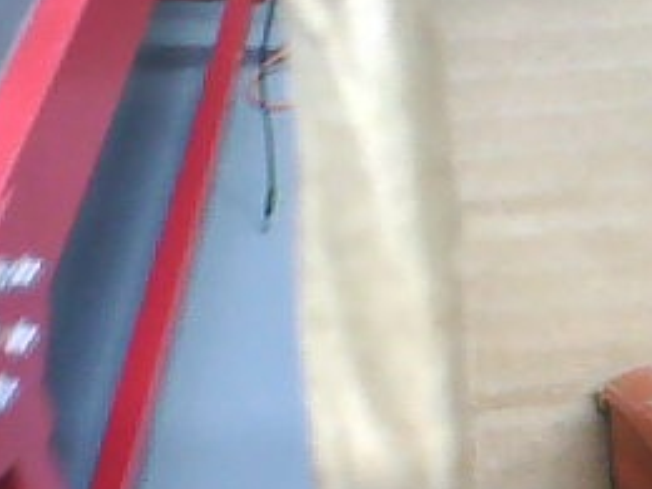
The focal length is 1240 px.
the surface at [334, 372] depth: 7.6 cm.
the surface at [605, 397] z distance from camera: 21.6 cm.
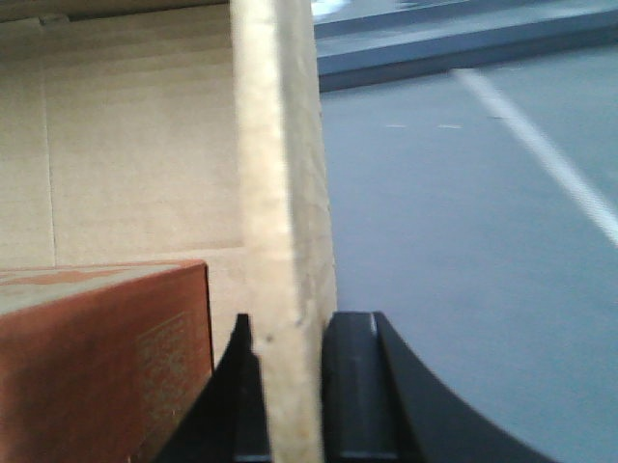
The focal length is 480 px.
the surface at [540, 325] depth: 52.0 cm.
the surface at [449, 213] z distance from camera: 68.2 cm.
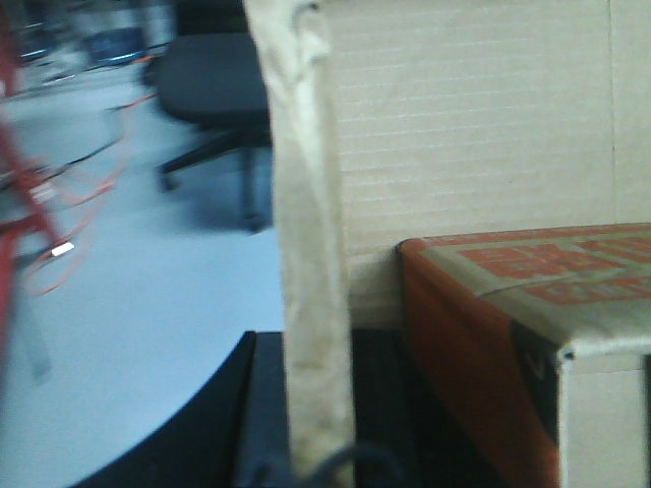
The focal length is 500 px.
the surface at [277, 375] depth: 8.9 cm.
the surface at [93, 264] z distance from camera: 137.1 cm.
